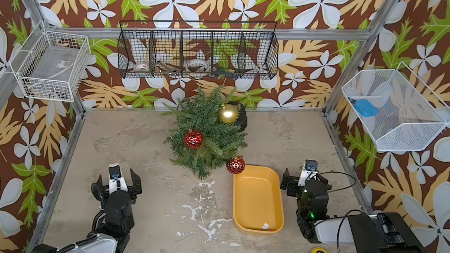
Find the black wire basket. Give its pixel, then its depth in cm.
(249, 49), 99.1 cm
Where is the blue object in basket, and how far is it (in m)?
(365, 108), 0.871 m
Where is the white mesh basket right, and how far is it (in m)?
(410, 115), 0.791 m
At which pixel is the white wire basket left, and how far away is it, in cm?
(51, 65), 87.0 cm
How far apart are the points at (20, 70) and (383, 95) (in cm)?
119.1
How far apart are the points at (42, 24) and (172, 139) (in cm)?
61.0
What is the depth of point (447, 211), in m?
0.671
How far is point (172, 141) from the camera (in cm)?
81.1
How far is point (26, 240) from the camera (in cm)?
87.4
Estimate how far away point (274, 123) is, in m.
1.186
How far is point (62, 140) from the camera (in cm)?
112.2
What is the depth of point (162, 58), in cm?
101.3
